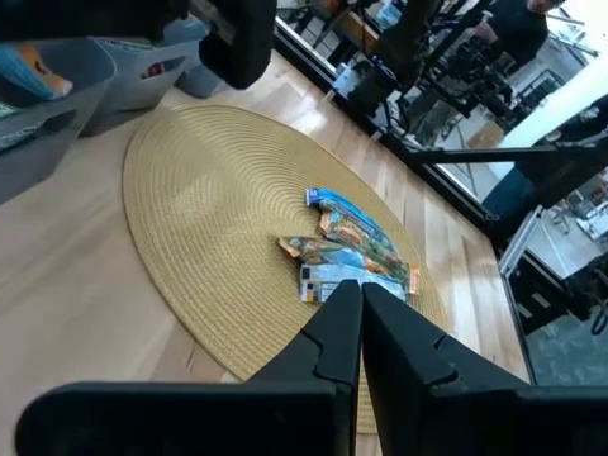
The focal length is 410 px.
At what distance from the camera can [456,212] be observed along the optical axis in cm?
77.0

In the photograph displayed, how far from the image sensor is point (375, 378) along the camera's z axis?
0.083 m

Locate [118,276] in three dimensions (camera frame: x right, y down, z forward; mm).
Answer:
(-110, 29, 250)

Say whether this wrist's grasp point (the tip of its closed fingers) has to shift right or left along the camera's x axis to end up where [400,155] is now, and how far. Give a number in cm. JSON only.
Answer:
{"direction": "right", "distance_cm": 16.4}

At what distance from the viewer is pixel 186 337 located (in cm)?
25.0

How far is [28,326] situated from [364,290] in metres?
0.184

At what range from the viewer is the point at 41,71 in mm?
232

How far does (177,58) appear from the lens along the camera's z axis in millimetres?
336

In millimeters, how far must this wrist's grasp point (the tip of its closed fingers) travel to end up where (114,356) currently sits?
165

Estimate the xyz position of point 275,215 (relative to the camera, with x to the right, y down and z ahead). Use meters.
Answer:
(-0.026, -0.011, 0.391)

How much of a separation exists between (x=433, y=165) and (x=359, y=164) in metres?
0.242

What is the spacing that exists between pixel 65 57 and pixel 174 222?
0.397ft

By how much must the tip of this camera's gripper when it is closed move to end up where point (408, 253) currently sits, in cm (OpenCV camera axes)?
(11.6, 1.3, 40.4)

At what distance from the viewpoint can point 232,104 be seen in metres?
0.488

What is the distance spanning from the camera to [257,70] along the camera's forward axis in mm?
224

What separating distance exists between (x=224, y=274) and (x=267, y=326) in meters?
0.049

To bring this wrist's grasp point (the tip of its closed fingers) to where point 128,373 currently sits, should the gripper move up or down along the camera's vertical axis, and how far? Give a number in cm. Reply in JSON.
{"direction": "down", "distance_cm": 5.5}

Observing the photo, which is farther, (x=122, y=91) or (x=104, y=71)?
(x=122, y=91)

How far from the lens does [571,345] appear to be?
226.1 cm

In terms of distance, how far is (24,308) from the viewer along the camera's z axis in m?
0.208

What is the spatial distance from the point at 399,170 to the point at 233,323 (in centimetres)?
51.6

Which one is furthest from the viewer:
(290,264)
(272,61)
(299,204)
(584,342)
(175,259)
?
(584,342)

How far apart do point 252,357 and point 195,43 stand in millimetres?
250

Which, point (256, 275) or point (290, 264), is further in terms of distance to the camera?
point (290, 264)

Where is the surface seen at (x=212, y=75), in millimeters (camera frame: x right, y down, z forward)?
(-97, -162, 441)

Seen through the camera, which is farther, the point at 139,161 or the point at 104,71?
the point at 139,161

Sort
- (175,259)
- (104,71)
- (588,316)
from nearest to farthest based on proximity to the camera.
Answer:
(104,71) → (175,259) → (588,316)
